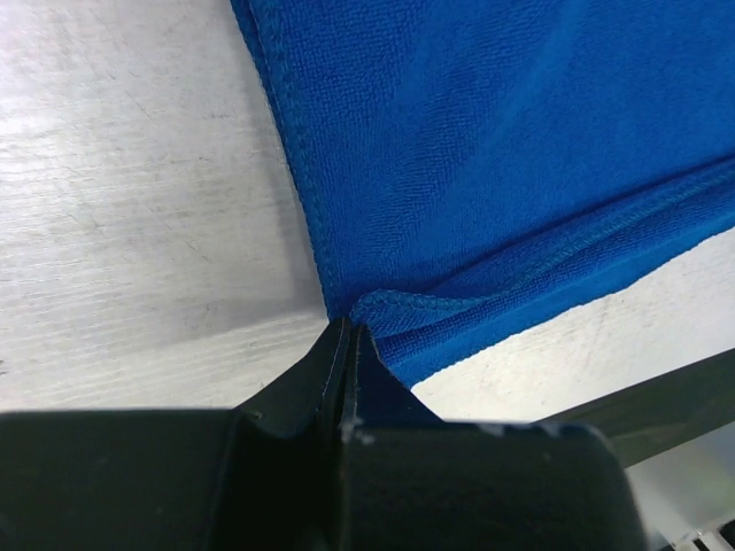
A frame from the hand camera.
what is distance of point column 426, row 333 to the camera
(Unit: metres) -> Maybe 0.180 meters.
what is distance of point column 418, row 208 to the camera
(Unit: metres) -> Maybe 0.151 meters.
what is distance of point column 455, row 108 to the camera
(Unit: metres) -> Maybe 0.136 meters.
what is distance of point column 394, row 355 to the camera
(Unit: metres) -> Maybe 0.177 meters.
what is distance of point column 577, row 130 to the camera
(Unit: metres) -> Maybe 0.159 meters.
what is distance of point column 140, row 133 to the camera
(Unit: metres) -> Maybe 0.109 meters.
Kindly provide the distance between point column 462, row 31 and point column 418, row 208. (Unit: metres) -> It comes to 0.053 meters.
